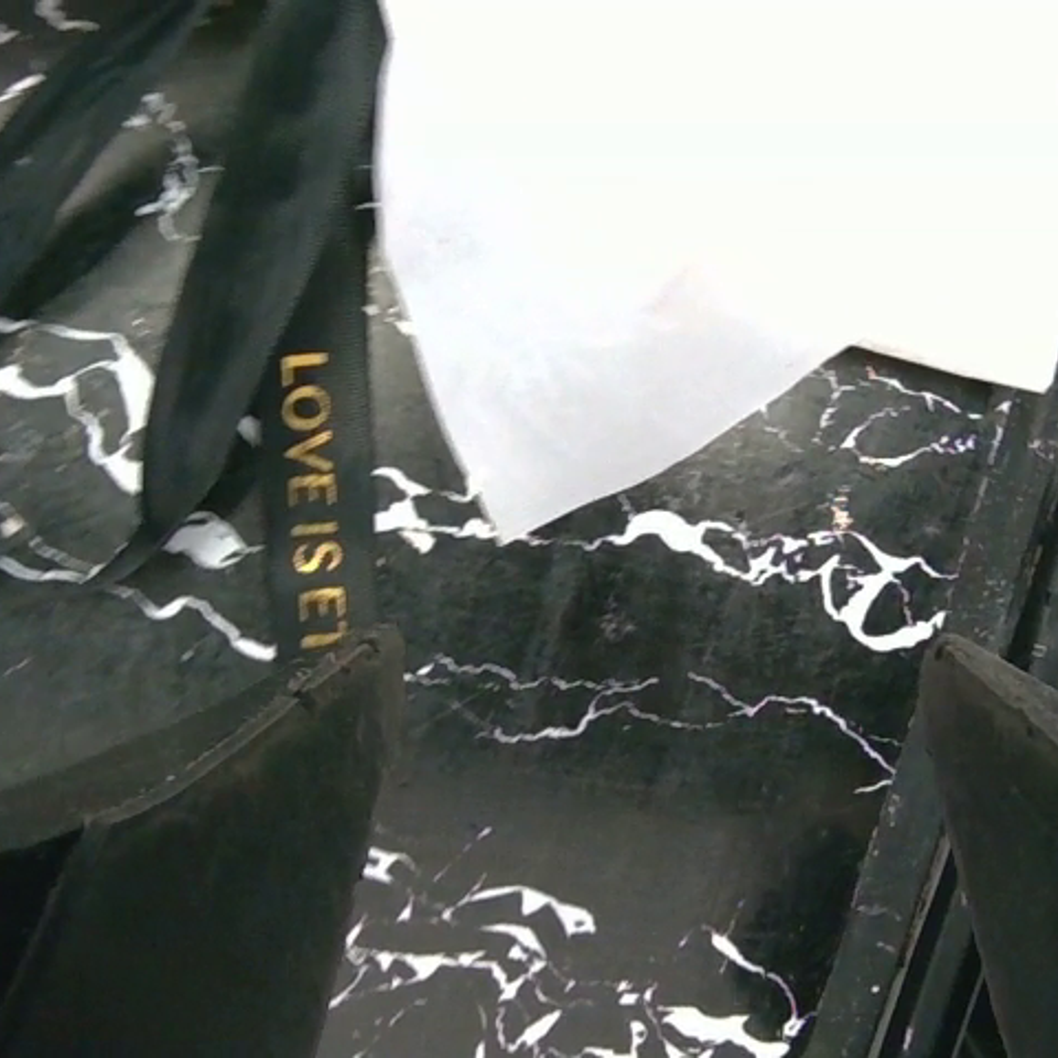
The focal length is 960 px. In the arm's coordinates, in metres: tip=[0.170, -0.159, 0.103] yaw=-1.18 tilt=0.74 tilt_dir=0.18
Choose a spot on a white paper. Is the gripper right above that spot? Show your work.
White paper: at (713, 188)
Spot straight below the gripper: (595, 554)
Offset right in the image ~ 0.019 m
Offset up in the image ~ 0.079 m
Image right, in the arm's axes = (cos(yaw), sin(yaw)) = (cos(-1.18), sin(-1.18)) = (0.381, -0.925)
Image up, in the arm's axes = (-sin(yaw), cos(yaw)) = (0.925, 0.381)
Move = offset right * image right + offset up * image up = 0.019 * (0.381, -0.925) + 0.079 * (0.925, 0.381) = (0.080, 0.013) m
New position = tip + move = (0.170, -0.159) + (0.080, 0.013) = (0.250, -0.146) m
Length of the move = sqrt(0.080**2 + 0.013**2) = 0.081 m
Lined up (within 0.02 m)? 0.081 >= 0.02, so no
